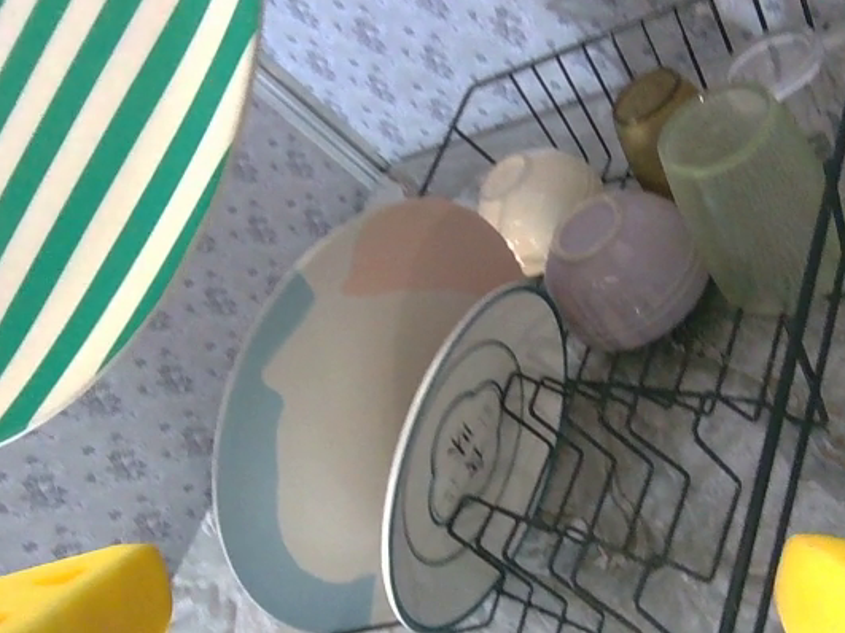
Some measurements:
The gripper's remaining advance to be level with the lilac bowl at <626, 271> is 291 mm.
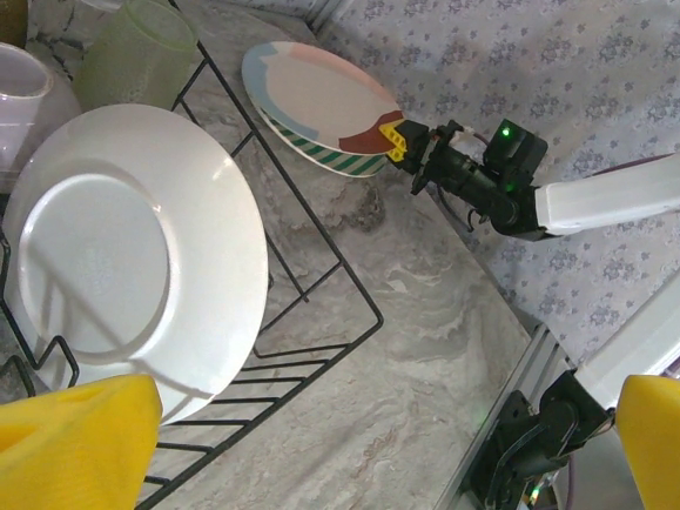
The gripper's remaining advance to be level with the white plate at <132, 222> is 161 mm.
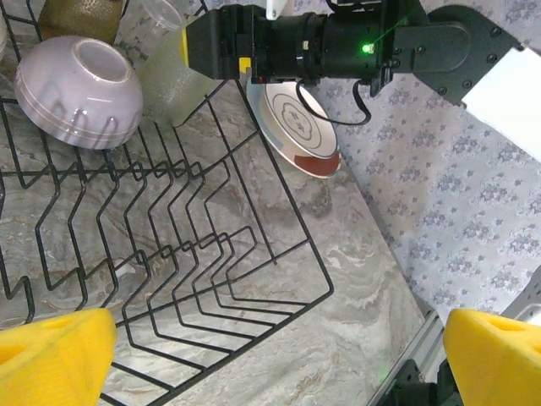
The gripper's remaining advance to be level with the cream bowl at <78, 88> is 233 mm.
